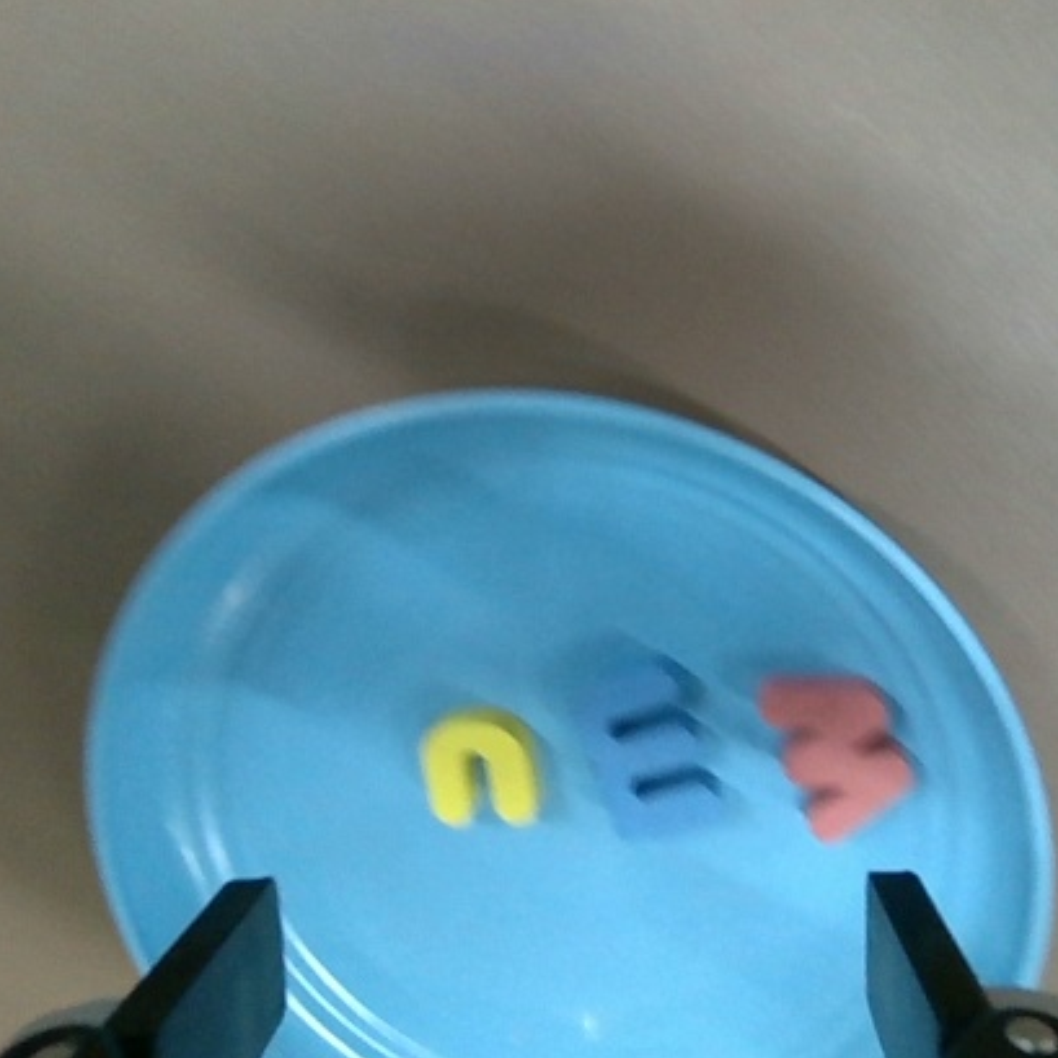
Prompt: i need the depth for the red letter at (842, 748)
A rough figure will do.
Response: 19cm

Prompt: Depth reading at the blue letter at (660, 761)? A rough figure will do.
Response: 20cm

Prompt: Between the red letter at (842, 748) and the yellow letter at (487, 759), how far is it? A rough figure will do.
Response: 7cm

